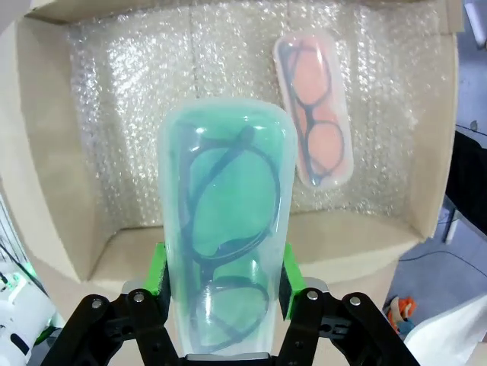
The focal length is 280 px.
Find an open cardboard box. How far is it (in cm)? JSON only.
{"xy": [46, 191], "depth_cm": 18.7}
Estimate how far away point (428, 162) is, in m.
0.233
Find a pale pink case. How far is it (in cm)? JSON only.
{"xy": [314, 106], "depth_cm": 25.2}
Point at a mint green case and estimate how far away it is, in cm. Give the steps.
Location: (227, 225)
Edges: (164, 227), (287, 227)
Size in pixels = 287 − 164 = 123 px
Real size ≈ 5.7 cm
Depth = focal length × real size / size in pixels = 280 × 5.7 / 123 = 13.0 cm
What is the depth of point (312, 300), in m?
0.104
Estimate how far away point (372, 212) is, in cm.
30.4
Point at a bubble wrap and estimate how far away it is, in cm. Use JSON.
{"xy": [129, 115], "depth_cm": 26.3}
